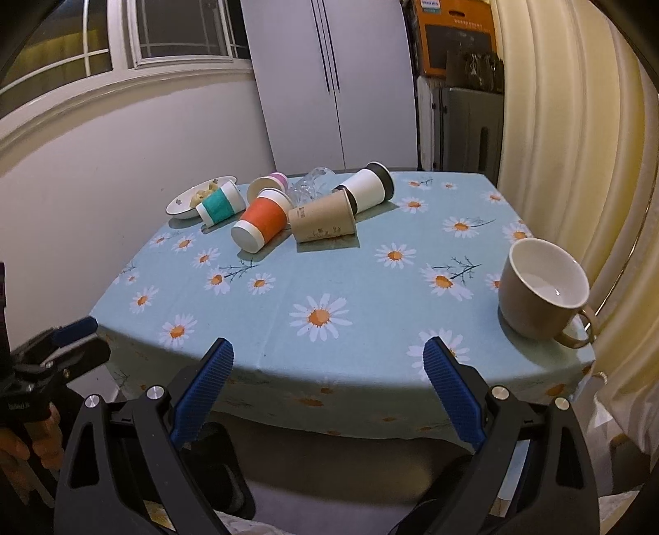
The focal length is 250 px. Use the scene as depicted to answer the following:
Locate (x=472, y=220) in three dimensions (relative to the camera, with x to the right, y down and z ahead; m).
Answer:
(0.241, -0.087, 0.362)

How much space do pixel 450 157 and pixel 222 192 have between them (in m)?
1.055

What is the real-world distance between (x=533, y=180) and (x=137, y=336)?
1351 millimetres

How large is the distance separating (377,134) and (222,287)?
4.994 feet

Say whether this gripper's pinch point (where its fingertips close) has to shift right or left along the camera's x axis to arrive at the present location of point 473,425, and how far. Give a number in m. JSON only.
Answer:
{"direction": "right", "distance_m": 0.046}

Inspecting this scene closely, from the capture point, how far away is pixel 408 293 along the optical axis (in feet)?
0.898

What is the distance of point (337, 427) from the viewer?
12.87 inches

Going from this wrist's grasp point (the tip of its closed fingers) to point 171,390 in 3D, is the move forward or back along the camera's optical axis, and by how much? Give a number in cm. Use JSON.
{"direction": "back", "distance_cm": 5.9}

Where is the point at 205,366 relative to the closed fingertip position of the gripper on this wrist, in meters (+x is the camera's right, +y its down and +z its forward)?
(-0.049, 0.000, -0.042)

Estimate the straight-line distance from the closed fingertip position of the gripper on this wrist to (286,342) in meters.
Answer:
0.133

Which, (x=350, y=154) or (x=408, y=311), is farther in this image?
(x=350, y=154)

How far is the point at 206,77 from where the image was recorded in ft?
2.914

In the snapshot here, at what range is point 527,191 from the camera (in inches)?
32.79

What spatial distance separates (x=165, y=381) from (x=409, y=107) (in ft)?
5.690

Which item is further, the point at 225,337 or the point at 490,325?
the point at 225,337

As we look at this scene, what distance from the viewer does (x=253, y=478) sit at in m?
0.447

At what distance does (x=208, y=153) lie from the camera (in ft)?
3.429

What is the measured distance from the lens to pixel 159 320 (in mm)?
299

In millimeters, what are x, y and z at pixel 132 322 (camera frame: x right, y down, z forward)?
(-299, 76, 302)

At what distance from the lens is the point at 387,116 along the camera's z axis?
4.409ft

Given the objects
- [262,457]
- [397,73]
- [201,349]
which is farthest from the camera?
[397,73]

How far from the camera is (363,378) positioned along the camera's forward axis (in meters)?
0.209

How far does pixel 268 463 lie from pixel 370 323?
19.81 inches

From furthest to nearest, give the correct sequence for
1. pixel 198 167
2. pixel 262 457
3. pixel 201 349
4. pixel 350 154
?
pixel 350 154 → pixel 198 167 → pixel 262 457 → pixel 201 349

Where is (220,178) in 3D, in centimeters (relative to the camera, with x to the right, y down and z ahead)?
(-30.0, -27.1, 63.8)

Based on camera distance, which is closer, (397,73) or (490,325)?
(490,325)

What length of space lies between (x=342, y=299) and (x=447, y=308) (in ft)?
0.384
